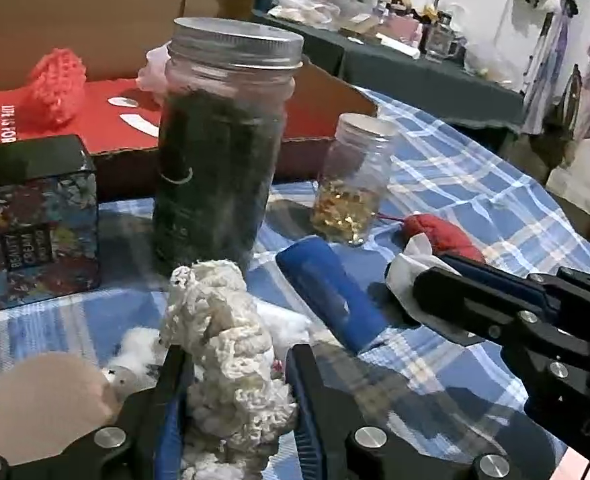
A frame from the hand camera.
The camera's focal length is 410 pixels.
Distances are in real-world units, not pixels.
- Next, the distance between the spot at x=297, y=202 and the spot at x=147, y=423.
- My estimate is 23.1 centimeters.
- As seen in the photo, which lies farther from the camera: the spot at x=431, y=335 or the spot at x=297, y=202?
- Probably the spot at x=297, y=202.
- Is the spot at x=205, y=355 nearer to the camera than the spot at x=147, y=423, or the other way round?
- The spot at x=147, y=423, I think.
